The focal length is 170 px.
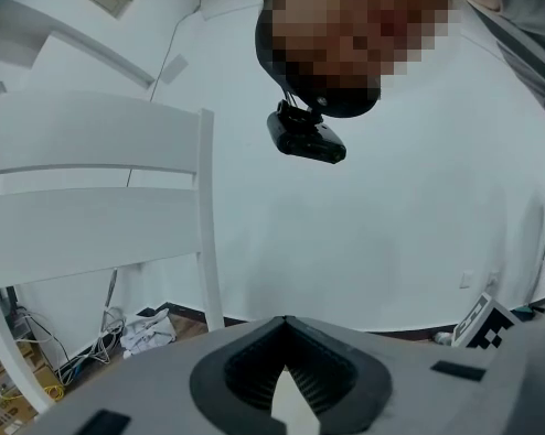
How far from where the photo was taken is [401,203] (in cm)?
60.1

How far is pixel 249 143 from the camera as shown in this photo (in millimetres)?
717

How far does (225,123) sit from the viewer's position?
29.01 inches

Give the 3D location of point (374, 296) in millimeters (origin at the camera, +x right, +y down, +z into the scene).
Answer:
(467, 354, 630)

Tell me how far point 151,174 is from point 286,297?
3.149 feet

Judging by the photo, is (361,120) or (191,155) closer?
(191,155)

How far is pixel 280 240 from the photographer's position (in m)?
0.71

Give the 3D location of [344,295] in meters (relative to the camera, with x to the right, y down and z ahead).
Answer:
(0.325, 0.348, 0.658)

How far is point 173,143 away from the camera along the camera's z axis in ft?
0.70

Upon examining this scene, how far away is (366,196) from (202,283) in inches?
25.95

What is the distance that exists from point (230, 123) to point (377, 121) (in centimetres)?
65.3

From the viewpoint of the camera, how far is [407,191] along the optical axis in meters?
0.59

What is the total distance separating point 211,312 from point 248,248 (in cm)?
48.0

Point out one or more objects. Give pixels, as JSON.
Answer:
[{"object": "cushion", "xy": [299, 426]}]

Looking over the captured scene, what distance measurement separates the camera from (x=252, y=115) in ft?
2.33

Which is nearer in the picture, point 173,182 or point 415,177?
point 415,177

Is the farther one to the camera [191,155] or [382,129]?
[382,129]

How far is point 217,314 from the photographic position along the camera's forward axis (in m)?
0.26
